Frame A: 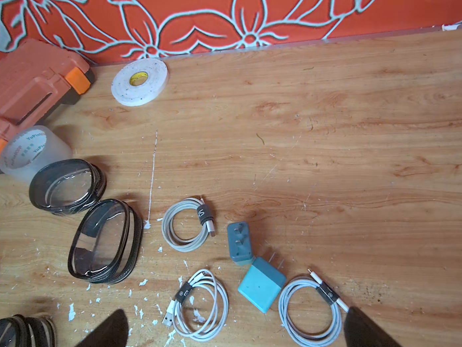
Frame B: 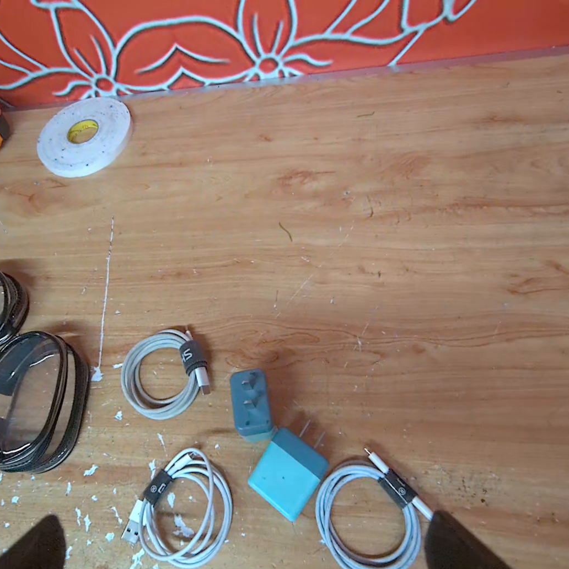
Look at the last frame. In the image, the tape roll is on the left.
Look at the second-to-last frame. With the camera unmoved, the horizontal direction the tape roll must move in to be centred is right.
